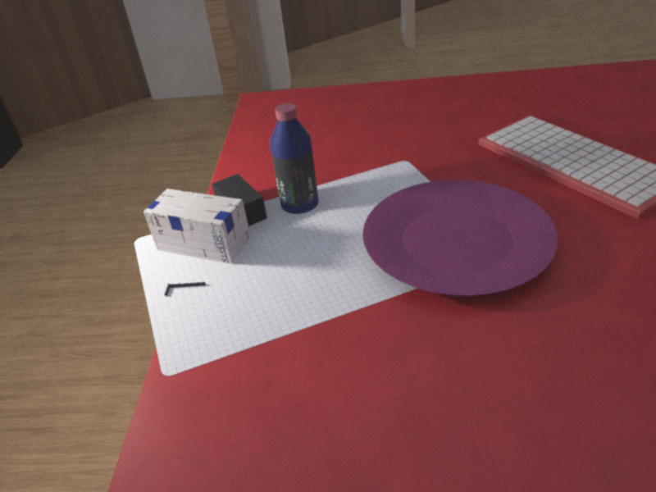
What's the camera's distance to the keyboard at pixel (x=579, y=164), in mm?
899 millimeters

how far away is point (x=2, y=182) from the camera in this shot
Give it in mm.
2361 millimeters

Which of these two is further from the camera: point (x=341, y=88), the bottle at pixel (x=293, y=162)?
point (x=341, y=88)

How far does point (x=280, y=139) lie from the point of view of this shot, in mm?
824 millimeters

